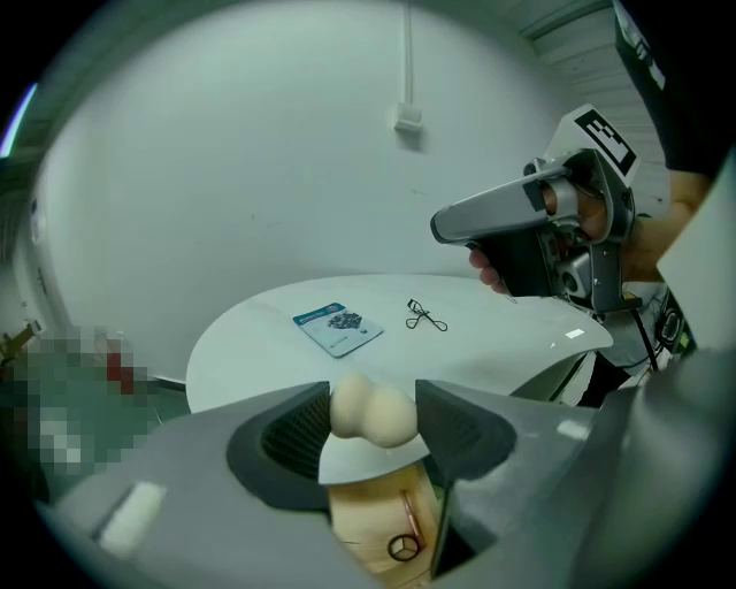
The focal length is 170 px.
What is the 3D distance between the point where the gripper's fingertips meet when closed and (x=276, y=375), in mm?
173

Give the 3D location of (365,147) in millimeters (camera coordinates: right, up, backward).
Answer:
(-15, 486, -461)

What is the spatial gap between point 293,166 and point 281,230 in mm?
215

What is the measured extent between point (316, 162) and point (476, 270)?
0.784 m

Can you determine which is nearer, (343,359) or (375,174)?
(343,359)

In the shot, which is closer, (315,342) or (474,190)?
(315,342)

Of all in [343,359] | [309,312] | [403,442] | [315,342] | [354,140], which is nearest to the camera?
[403,442]

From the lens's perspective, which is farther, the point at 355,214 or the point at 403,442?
the point at 355,214

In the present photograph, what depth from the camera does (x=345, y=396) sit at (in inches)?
4.12

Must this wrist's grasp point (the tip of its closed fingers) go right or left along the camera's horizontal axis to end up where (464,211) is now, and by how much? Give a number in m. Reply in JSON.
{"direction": "right", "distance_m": 0.055}

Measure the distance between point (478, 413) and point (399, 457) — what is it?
4.73 inches

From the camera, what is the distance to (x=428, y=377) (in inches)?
8.72

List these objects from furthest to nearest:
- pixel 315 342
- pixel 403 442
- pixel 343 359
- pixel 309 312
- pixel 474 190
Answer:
pixel 474 190 > pixel 309 312 > pixel 315 342 > pixel 343 359 > pixel 403 442

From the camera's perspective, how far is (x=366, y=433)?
98 mm

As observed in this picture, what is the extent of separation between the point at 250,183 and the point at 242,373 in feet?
1.888

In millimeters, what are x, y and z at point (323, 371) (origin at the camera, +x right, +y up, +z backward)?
(-64, -102, -225)

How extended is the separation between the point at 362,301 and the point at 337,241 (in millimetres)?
271

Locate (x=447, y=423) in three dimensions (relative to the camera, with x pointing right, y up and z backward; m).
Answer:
(0.043, -0.069, -0.077)

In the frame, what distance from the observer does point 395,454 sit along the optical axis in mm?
130

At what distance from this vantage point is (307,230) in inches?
21.30

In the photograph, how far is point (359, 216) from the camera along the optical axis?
1.820 feet

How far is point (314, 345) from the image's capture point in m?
0.269

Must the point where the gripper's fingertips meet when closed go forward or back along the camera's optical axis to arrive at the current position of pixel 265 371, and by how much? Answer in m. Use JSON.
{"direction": "forward", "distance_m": 0.100}

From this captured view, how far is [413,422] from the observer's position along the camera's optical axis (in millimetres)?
101

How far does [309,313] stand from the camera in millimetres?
358

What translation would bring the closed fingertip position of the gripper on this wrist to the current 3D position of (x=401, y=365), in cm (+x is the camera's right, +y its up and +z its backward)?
(3.9, -4.7, -13.3)

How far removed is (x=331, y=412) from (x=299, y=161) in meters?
0.643
